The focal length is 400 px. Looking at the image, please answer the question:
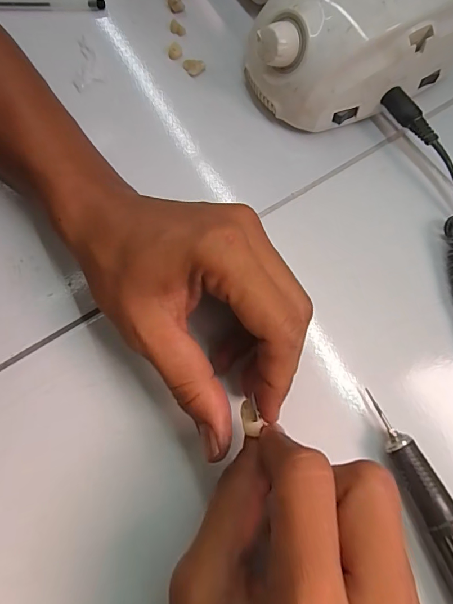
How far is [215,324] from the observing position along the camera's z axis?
25.7cm

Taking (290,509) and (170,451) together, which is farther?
(170,451)

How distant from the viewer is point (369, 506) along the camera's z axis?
6.76 inches

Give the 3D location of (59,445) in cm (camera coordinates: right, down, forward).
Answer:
(-9.4, 7.3, 25.2)

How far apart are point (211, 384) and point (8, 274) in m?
0.166

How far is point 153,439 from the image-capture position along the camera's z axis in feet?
0.821

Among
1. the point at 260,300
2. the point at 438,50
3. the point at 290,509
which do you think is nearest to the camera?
the point at 290,509

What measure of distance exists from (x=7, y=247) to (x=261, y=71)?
220 mm

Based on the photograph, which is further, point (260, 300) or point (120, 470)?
point (120, 470)

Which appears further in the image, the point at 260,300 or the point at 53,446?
the point at 53,446

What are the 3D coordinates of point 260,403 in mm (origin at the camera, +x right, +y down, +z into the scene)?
(16, 42, 206)

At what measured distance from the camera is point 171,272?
188 millimetres

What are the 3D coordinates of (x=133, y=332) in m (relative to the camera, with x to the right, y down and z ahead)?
(-0.045, 0.011, 0.202)

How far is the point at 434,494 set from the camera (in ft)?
0.737

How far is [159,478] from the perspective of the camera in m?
0.246

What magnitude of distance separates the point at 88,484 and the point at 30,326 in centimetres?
9.5

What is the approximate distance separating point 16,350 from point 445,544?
0.806 feet

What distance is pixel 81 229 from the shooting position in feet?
0.679

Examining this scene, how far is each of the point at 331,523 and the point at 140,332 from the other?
0.343 feet

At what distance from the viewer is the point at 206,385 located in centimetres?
20.2

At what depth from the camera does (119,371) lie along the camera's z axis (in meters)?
0.256

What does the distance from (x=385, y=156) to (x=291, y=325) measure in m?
0.171

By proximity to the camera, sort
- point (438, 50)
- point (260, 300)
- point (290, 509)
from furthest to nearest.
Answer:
1. point (438, 50)
2. point (260, 300)
3. point (290, 509)
